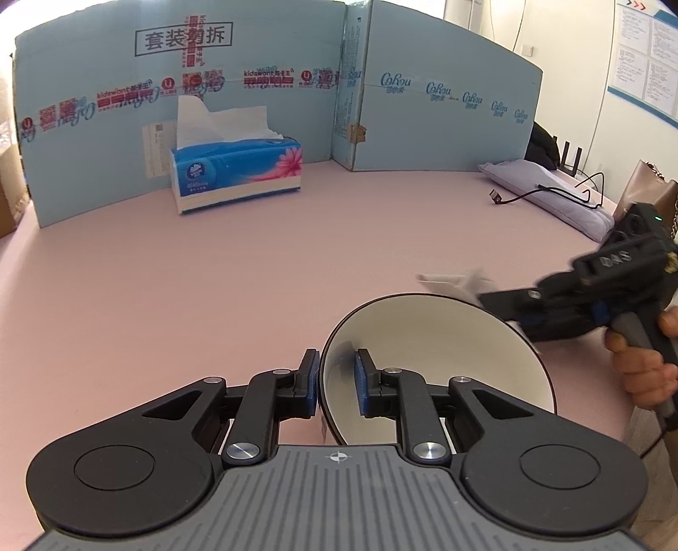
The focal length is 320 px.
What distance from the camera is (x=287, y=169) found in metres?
0.410

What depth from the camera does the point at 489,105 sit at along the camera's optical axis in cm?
57.6

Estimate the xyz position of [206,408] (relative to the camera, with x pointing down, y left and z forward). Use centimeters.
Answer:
(3.4, 3.7, 7.9)

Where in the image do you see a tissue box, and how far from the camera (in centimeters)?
[237, 173], 37.4 centimeters

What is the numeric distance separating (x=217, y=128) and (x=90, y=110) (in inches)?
7.95

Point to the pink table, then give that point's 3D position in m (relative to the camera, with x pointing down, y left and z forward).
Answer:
[211,276], at (-0.009, 0.117, 0.281)

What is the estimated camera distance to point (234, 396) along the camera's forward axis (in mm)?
93

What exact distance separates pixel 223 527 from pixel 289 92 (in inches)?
21.92

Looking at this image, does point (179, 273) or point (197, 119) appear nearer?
point (179, 273)

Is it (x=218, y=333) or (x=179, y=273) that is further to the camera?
(x=179, y=273)

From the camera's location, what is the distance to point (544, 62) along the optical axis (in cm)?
173.1

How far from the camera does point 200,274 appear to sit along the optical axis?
28.1cm

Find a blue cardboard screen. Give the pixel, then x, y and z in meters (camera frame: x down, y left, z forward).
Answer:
[423,106], at (-0.337, -0.164, 0.513)

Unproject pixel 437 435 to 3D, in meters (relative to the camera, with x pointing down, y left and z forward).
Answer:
(0.036, -0.024, 0.067)

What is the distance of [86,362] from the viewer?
183 mm

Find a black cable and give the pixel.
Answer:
(540, 188)

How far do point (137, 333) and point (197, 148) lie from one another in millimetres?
264

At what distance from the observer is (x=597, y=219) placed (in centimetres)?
47.3

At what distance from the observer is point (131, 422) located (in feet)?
0.211

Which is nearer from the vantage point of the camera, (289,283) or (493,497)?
(493,497)

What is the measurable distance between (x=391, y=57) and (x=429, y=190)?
0.247m
